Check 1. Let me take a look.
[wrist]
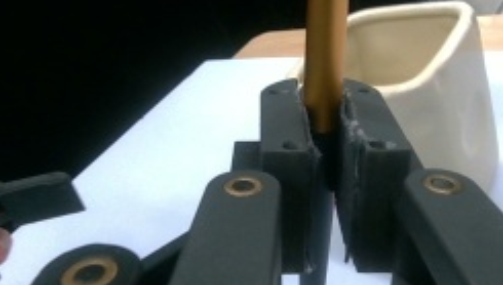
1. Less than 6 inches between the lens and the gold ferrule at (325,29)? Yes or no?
Yes
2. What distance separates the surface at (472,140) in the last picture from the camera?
About 8.4 inches
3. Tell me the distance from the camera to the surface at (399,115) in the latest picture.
About 7.3 inches
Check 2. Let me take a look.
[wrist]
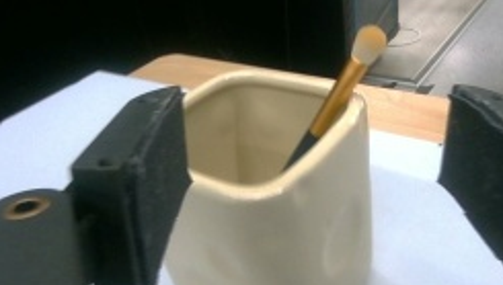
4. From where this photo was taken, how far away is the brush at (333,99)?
About 7.1 inches
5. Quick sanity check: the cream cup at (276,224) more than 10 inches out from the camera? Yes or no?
No
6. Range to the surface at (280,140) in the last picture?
About 8.9 inches
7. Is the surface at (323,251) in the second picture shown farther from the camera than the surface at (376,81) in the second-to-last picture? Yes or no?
No
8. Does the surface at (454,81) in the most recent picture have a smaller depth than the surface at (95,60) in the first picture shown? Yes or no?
No
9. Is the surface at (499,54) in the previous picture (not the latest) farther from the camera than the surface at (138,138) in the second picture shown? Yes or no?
Yes
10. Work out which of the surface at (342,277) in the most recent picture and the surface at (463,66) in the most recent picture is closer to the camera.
The surface at (342,277) in the most recent picture
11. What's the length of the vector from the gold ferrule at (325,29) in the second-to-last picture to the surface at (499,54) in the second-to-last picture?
About 12.3 inches
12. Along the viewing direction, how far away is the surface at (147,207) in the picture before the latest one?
About 15.7 inches
